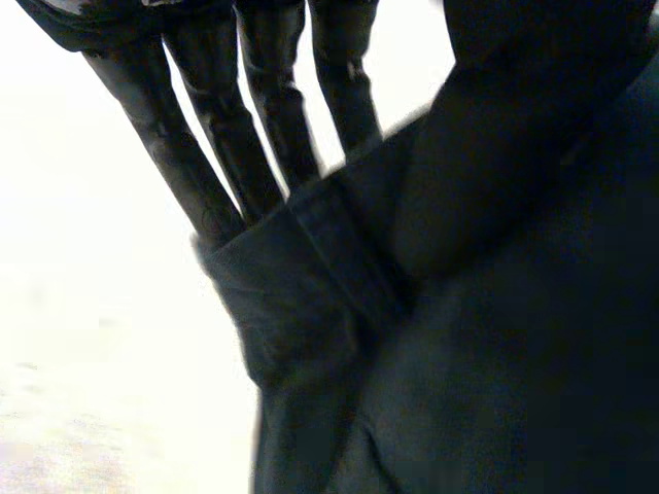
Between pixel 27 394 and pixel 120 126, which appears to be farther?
pixel 120 126

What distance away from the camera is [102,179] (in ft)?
2.087

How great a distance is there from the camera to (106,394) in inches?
19.84

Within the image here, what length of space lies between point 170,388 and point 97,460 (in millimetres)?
114

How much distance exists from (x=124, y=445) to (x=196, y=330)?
0.575ft

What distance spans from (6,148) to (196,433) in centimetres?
48.5

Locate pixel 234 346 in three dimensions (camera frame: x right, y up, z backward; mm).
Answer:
(-151, -151, -635)

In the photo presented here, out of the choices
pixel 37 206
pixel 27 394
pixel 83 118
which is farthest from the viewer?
pixel 83 118

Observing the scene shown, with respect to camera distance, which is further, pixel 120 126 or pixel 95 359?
pixel 120 126

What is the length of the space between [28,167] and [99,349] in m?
0.289

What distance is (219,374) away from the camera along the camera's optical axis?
60.1cm

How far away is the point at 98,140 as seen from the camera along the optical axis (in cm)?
66.5

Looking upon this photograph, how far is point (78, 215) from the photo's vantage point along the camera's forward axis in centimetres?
58.7

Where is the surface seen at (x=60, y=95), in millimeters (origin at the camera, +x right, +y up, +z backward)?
(-448, 258, -663)

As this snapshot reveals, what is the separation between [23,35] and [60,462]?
0.676 metres

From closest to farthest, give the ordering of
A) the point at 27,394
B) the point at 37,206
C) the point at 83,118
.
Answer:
the point at 27,394 < the point at 37,206 < the point at 83,118

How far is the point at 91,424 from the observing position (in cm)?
48.0

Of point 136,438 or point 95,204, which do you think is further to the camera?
point 95,204

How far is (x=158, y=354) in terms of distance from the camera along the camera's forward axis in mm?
562

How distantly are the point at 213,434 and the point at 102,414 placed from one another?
0.476 feet

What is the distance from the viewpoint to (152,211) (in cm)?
66.3

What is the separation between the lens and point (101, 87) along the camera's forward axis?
72.0 cm

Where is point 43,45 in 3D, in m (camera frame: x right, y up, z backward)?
(-0.493, 0.353, -0.689)
